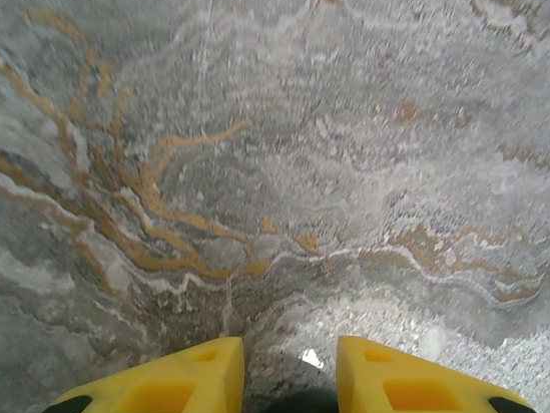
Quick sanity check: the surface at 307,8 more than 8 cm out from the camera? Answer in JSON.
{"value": true}
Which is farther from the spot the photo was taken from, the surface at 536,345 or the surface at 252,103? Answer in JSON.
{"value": "surface at 536,345"}
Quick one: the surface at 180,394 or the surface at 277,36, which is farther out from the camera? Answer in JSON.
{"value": "surface at 277,36"}
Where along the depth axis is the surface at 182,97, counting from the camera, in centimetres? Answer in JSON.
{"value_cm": 8.5}
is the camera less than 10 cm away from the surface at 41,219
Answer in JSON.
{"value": true}
